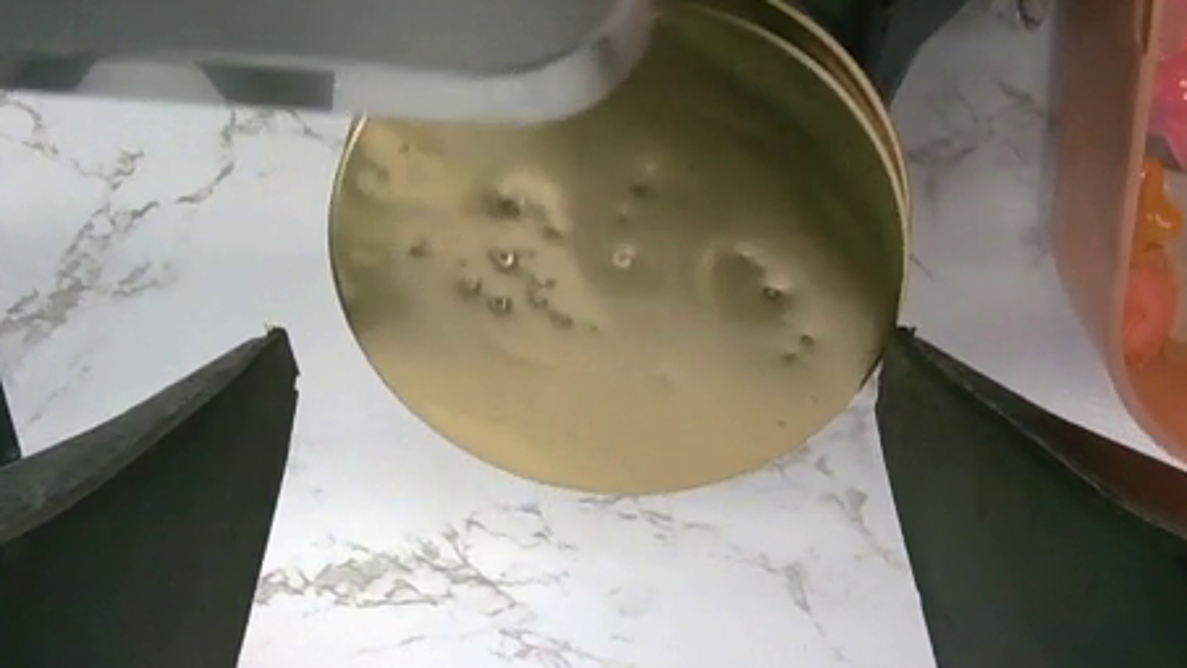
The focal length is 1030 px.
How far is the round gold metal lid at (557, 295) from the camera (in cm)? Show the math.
Real size ≈ 7.9 cm
Edge pixels: (379, 369), (890, 159)
Size in pixels = √((890 - 379)² + (369 - 159)²) = 552 px
Distance from the camera = focal length × real size / size in pixels = 1030 × 7.9 / 552 = 14.7 cm
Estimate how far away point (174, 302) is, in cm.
24.1
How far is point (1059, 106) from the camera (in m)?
0.20
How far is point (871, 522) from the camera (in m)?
0.24
